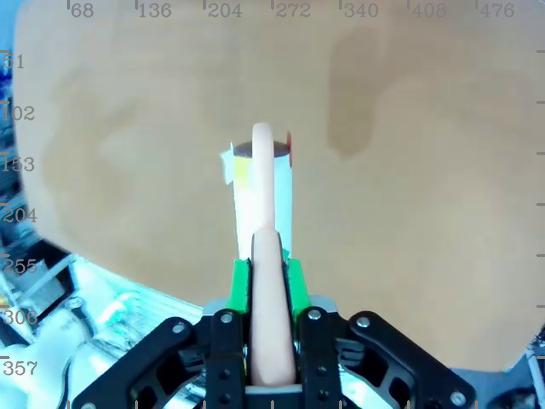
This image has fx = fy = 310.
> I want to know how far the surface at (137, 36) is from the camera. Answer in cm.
From the lens, the surface at (137, 36) is about 38.0 centimeters away.
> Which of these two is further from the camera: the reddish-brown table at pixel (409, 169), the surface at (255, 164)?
Of the reddish-brown table at pixel (409, 169) and the surface at (255, 164), the camera is farther from the reddish-brown table at pixel (409, 169).
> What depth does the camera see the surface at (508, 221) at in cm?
The surface at (508, 221) has a depth from the camera of 32.6 centimeters.
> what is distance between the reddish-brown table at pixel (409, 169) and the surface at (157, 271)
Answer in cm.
The reddish-brown table at pixel (409, 169) and the surface at (157, 271) sit about 46.7 centimeters from each other.
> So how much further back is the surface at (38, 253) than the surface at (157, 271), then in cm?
Along the optical axis, the surface at (38, 253) lies beyond the surface at (157, 271) by 105.4 centimeters.
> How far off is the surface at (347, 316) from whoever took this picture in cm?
The camera's distance to the surface at (347, 316) comes out to 46.0 centimeters.
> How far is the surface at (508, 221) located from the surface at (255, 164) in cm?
The straight-line distance between the surface at (508, 221) and the surface at (255, 164) is 35.8 centimeters.
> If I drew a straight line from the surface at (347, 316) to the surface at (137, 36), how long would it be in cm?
Straight-line distance, the surface at (347, 316) to the surface at (137, 36): 54.0 centimeters.
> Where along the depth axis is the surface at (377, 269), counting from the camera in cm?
The depth of the surface at (377, 269) is 41.4 centimeters.
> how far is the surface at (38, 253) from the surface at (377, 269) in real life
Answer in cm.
A string stretched from the surface at (377, 269) to the surface at (38, 253) would measure 208.1 centimeters.
